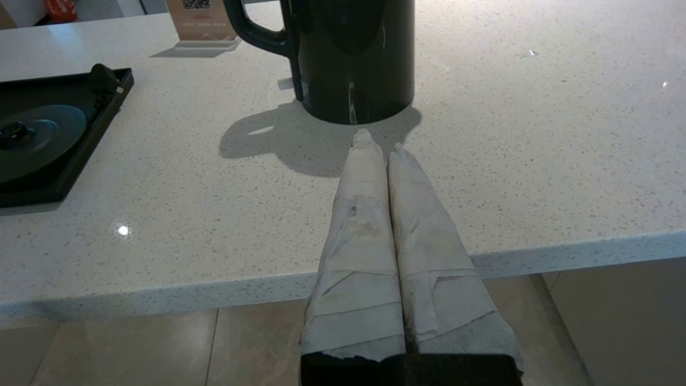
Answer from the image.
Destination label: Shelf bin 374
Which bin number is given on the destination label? Bin 374.
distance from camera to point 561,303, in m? 1.057 m
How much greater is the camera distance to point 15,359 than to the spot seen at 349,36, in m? 0.719 m
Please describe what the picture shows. Two gripper fingers wrapped in whitish tape point towards a dark mug-like vessel on a speckled white countertop, with a small black turntable-like object to the left.
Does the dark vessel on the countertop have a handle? Yes, it does.
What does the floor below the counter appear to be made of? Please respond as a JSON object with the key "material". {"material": "tile"}
